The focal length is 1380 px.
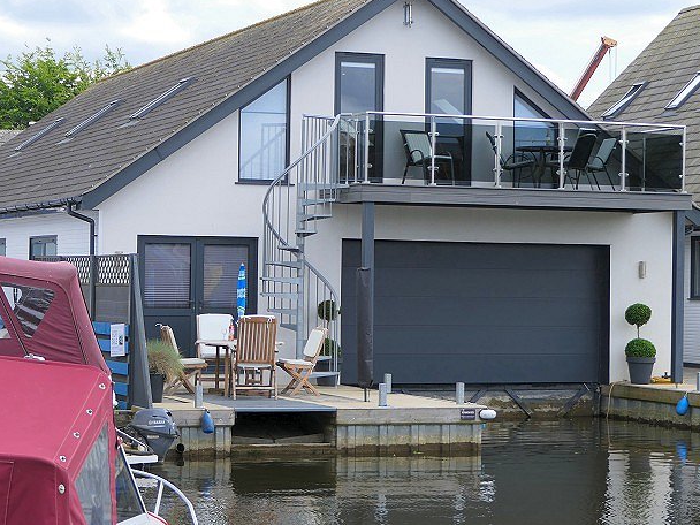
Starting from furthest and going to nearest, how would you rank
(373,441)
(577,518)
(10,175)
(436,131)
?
(10,175), (436,131), (373,441), (577,518)

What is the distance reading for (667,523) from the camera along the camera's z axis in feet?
40.1

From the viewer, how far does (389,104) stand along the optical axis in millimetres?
20715

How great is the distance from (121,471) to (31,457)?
2.09 metres

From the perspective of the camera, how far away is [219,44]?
1001 inches

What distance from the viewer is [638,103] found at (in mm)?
30028

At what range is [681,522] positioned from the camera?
40.3ft

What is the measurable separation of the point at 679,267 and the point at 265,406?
7906 millimetres

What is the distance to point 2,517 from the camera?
3089mm

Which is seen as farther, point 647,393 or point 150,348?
point 647,393

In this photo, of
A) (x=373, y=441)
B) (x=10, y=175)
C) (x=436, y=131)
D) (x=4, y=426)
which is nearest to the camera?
(x=4, y=426)

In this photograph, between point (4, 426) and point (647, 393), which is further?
point (647, 393)

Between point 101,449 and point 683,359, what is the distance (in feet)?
67.4

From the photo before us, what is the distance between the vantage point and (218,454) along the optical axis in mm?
15727

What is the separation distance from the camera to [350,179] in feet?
62.5

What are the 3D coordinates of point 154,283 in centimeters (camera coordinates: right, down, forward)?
(-272, 30, 1915)

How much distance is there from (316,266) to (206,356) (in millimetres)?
2397

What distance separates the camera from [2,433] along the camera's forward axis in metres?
3.23

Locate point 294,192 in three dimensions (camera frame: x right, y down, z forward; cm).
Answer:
(-81, -101, 2000)

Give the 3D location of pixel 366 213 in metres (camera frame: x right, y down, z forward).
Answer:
(0.23, -0.66, 18.67)

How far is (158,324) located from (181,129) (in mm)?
2696

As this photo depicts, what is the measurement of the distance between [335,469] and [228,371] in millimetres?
2663

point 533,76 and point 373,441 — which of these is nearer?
point 373,441
